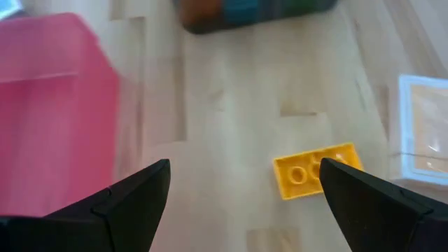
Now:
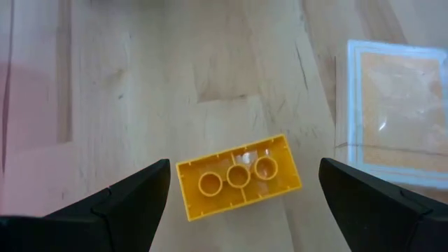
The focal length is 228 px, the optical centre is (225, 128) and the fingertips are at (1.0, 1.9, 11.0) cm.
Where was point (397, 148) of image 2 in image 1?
[443, 158]
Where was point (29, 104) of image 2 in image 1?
[156, 112]
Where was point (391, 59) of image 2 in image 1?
[436, 91]
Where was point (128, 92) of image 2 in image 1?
[227, 107]
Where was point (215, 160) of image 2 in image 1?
[301, 158]
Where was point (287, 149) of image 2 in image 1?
[354, 154]
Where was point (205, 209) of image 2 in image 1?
[293, 193]
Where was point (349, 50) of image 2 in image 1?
[400, 83]
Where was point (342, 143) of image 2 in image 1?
[396, 152]
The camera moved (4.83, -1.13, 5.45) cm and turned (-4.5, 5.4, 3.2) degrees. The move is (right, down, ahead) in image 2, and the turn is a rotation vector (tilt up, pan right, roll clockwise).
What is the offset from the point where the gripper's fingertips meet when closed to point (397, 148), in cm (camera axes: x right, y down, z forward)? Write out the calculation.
Same point in image 1: (443, 158)
Lens distortion: small
Corrected for the turn = (443, 158) rotated by (4.5, -5.4, -3.2) degrees = (405, 128)
Shift in y = 128 - 148 = -20 px
Pixels from centre = 128 - 128 = 0 px
Depth = (focal length * move down - pixels from centre * move ahead) / shift = (228 * (-1.13) - 0 * 5.45) / (-20) = (-257.64 - 0) / (-20) = -257.64 / (-20) = 12.9 cm
Right of the camera = (x - centre x) * depth / focal length = (397 - 225) * 12.9 / 228 = 9.7 cm
Down from the camera = (y - centre y) * depth / focal length = (148 - 128) * 12.9 / 228 = 1.1 cm
Offset = (right, down, depth) - fingertips = (9.7, 1.1, 12.9) - (1.0, 1.9, 11.0) = (8.7, -0.8, 1.9) cm
If I closed now, would that point be between the fingertips? no
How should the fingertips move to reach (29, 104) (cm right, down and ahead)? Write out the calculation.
Same point in image 1: (156, 112)
Lens distortion: small
Corrected for the turn = (156, 112) rotated by (4.5, -5.4, -3.2) degrees = (130, 98)
Shift in x = 130 - 29 = 101 px
Pixels from centre = 130 - 225 = -95 px
Depth = (focal length * move right - pixels from centre * move ahead) / shift = (228 * 4.83 - (-95) * 5.45) / 101 = (1101.24 - (-517.75)) / 101 = 1618.99 / 101 = 16.0 cm
Right of the camera ≈ -14.1 cm
Down from the camera ≈ -1.7 cm
Offset = (right, down, depth) - fingertips = (-14.1, -1.7, 16.0) - (1.0, 1.9, 11.0) = (-15.1, -3.6, 5.0) cm
If I closed now, would that point be between the fingertips? no
